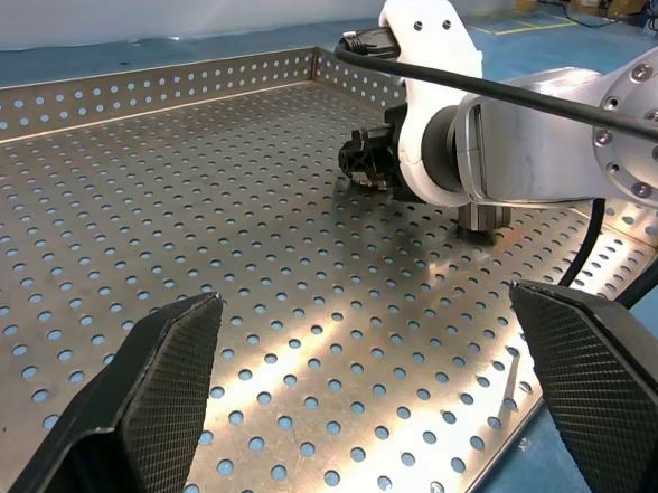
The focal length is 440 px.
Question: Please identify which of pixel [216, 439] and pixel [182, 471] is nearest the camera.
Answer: Pixel [182, 471]

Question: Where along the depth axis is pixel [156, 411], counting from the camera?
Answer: 6.9 cm

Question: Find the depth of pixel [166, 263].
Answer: 25.1 cm

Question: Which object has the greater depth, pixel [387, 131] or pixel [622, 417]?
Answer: Pixel [387, 131]

